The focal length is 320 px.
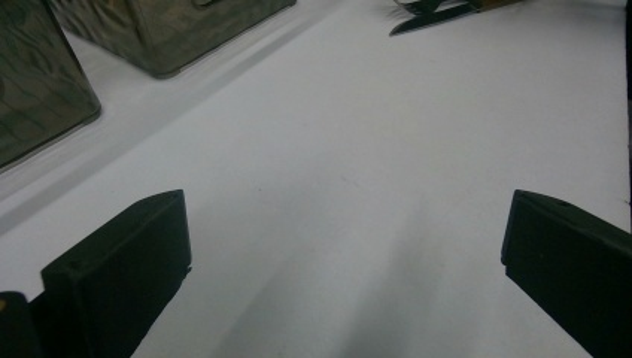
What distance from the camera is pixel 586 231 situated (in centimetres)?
6.2

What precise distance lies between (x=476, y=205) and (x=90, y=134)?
201 millimetres

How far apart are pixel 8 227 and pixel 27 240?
12 mm

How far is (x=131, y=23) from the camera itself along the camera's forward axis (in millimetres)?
174

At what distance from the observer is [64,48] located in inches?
5.80

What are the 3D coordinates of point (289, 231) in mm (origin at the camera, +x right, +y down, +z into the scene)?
(-12, 23, 144)

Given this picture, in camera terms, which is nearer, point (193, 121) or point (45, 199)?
point (45, 199)

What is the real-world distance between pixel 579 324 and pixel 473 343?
0.067 m

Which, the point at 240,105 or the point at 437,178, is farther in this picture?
the point at 240,105

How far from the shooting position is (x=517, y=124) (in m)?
0.204

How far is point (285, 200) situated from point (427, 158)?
8.2cm

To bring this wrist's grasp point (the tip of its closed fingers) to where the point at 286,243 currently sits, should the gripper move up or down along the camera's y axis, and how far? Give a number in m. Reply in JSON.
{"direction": "down", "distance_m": 0.021}

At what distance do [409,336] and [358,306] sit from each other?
21 millimetres

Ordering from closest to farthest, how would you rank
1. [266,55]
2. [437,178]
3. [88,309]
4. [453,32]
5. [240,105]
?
[88,309], [437,178], [240,105], [266,55], [453,32]

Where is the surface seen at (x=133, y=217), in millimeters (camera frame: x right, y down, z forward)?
(-41, 9, 73)

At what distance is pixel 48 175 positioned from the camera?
5.88 inches

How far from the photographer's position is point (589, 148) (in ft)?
0.645

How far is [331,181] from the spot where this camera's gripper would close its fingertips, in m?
0.050

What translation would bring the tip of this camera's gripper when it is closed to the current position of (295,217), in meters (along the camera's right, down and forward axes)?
(-0.019, 0.010, 0.035)

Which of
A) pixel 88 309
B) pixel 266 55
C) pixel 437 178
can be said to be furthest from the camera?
pixel 266 55

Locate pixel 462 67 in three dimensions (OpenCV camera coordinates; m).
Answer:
(0.108, -0.082, 0.238)

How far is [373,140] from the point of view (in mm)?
183

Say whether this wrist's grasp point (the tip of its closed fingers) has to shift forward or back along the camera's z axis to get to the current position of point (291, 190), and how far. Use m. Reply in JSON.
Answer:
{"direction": "forward", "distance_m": 0.044}

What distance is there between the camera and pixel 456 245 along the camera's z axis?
0.483 ft

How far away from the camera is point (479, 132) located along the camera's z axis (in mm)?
196

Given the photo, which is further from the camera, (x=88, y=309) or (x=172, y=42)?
(x=172, y=42)
